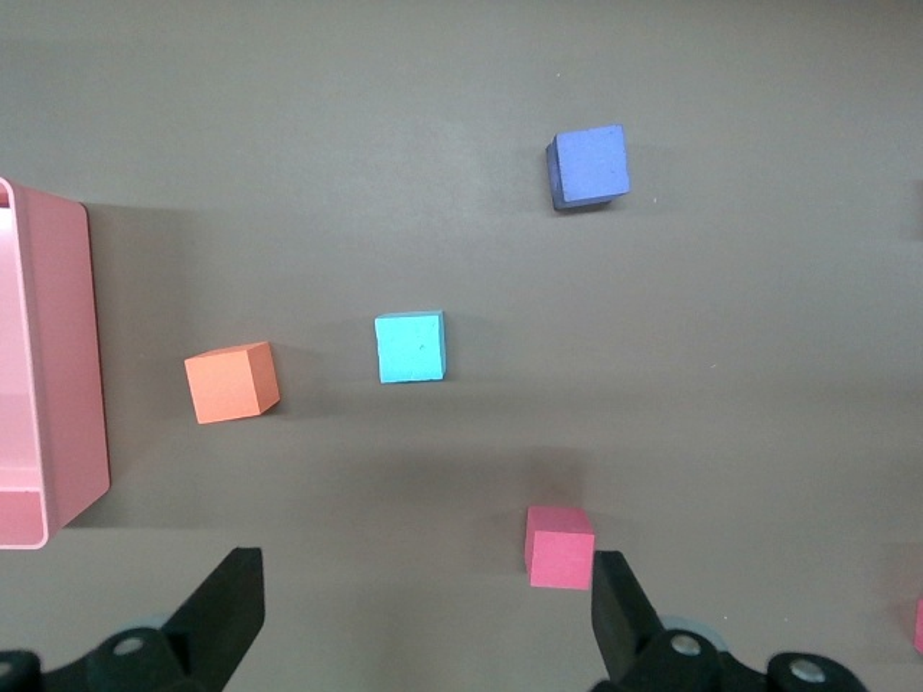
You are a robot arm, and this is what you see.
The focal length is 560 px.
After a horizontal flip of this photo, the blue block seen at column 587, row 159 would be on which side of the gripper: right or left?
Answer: left
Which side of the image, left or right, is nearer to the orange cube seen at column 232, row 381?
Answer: left
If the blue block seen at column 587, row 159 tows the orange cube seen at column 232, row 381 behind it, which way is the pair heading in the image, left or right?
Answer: right
